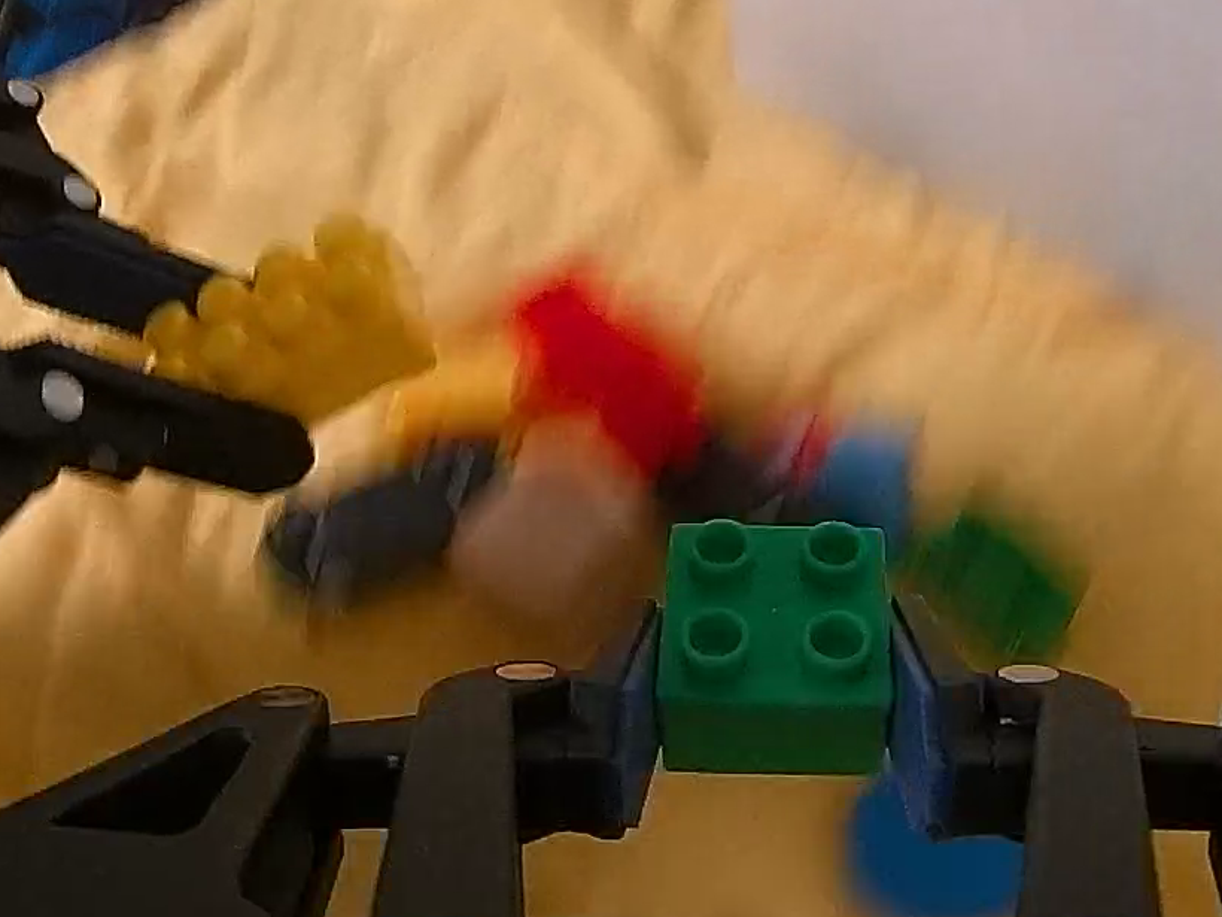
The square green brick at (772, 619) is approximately three centimetres in width.
